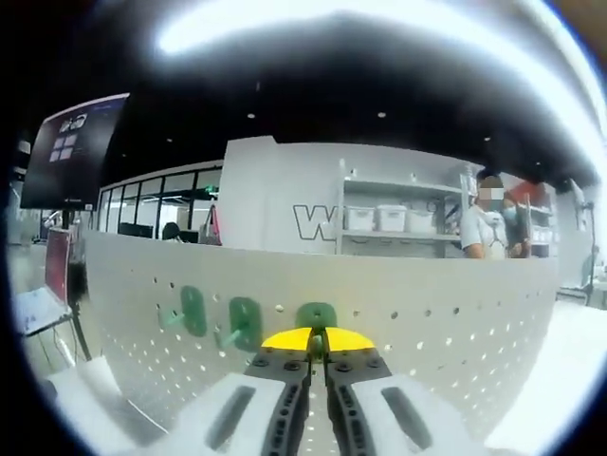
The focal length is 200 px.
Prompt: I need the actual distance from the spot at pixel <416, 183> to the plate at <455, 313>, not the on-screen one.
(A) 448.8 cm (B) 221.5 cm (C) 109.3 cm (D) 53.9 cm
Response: (B)

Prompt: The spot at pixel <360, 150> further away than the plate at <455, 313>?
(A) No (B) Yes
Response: (B)

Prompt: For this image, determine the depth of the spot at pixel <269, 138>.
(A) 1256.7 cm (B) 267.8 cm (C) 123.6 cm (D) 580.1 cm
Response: (B)

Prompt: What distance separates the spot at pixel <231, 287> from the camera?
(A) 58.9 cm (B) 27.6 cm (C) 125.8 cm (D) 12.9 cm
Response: (D)

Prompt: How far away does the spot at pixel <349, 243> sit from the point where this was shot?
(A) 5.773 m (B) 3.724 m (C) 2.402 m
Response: (C)

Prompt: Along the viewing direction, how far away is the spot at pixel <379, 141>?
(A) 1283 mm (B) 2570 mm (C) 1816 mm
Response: (B)

